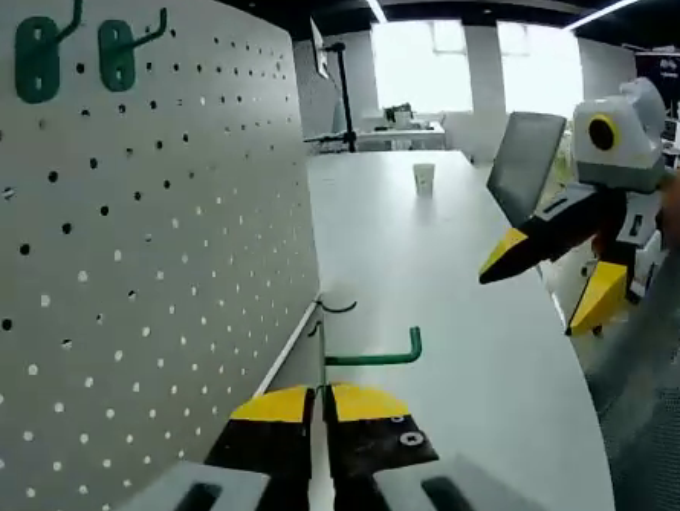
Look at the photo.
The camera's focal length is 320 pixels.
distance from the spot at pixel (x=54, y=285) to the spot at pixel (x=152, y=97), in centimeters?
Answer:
approximately 12.3 centimeters
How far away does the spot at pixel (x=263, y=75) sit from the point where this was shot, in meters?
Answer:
approximately 0.284 meters
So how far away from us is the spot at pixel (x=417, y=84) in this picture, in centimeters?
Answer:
approximately 491.8 centimeters
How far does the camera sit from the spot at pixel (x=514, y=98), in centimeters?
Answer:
approximately 468.2 centimeters
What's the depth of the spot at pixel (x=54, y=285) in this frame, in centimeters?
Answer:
approximately 10.6 centimeters
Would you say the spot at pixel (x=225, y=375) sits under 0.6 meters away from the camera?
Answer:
yes
